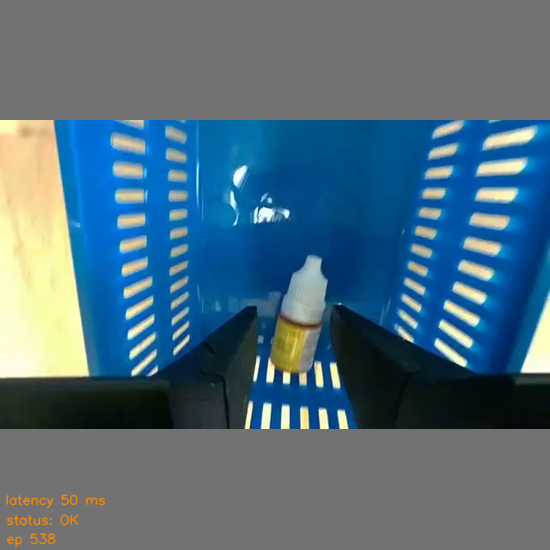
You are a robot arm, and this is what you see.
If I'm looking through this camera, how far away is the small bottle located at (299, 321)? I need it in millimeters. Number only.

112

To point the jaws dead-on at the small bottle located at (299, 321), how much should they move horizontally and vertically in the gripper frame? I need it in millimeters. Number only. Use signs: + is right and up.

(0, -2)

